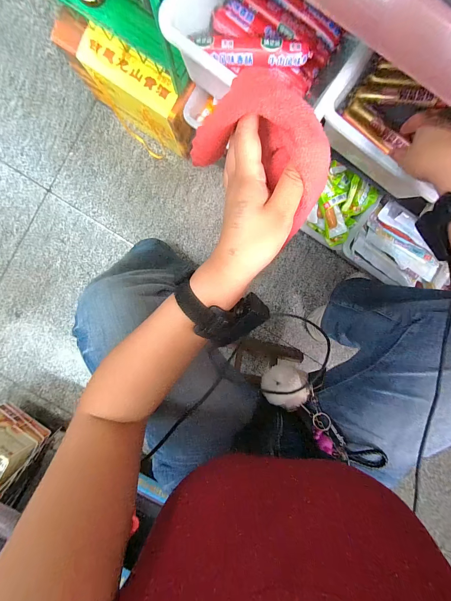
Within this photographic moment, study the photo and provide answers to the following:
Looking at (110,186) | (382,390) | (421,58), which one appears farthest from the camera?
(110,186)

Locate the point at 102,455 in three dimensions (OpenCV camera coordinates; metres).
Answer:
(-0.119, 0.150, 0.254)

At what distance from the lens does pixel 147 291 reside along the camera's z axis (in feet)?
1.20

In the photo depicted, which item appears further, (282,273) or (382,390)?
(282,273)

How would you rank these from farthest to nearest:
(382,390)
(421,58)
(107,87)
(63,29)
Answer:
(107,87), (63,29), (382,390), (421,58)

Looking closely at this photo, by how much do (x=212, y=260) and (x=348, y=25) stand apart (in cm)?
29.7

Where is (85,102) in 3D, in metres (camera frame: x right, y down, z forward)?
(-0.408, -0.578, 0.763)

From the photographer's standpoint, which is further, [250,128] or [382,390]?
[382,390]

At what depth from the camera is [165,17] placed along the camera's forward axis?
339mm

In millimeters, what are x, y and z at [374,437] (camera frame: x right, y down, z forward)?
(240, 220, 420)

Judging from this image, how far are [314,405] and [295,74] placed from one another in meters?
0.55

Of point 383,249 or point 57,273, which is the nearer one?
point 383,249

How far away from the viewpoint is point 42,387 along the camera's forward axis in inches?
34.33

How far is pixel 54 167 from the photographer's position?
31.13 inches

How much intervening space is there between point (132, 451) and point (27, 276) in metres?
0.80

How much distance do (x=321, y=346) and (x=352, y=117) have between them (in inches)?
24.37

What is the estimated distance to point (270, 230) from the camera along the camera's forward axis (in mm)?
220

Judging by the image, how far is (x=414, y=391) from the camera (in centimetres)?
38.6

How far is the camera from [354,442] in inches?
17.08

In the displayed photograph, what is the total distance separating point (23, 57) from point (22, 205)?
408 millimetres

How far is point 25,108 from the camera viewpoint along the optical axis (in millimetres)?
766

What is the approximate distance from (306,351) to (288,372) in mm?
400

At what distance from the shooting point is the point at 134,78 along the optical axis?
554 mm
